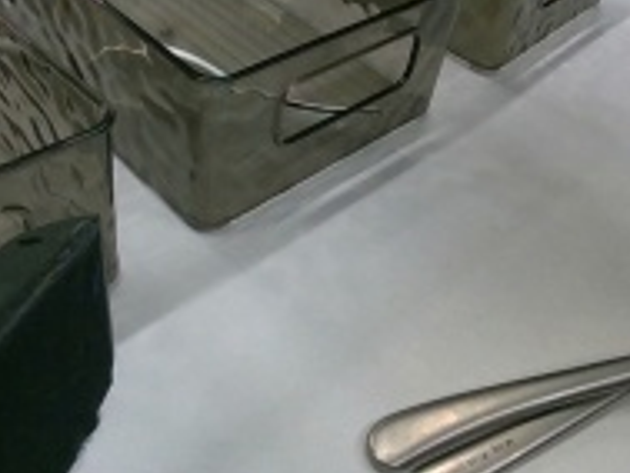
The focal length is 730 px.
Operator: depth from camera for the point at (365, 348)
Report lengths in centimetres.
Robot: I'd say 26.9 cm.
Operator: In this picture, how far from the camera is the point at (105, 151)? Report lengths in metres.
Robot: About 0.224 m from the camera.
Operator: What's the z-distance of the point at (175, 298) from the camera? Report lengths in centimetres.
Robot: I'd say 27.4 cm.
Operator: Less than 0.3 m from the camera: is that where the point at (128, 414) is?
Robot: Yes.
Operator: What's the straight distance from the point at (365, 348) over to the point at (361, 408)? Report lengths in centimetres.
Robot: Approximately 2.5 cm.
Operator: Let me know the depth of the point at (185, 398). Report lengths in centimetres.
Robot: The point at (185, 398) sits about 24.6 cm away.
